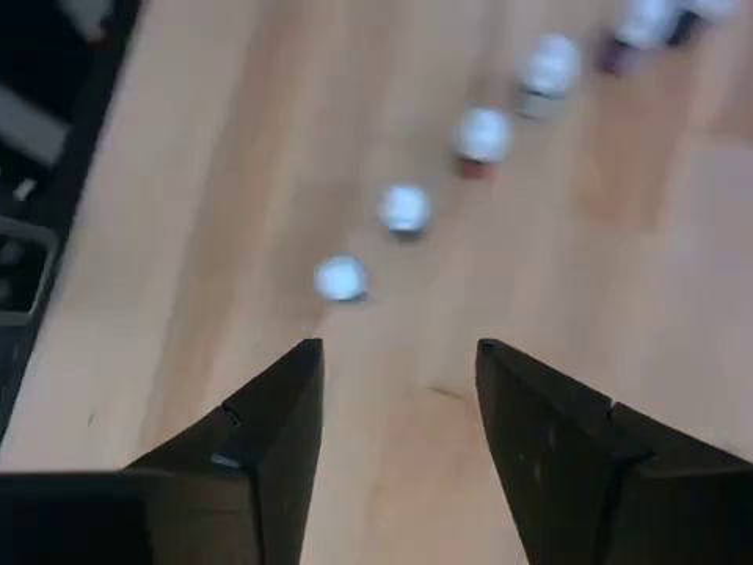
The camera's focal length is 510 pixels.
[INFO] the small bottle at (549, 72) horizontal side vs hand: right
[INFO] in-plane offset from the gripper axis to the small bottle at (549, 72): 6.2 cm right / 6.3 cm up
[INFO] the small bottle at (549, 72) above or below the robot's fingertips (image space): above
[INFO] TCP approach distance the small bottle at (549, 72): 12.0 cm
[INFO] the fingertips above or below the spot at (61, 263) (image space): below
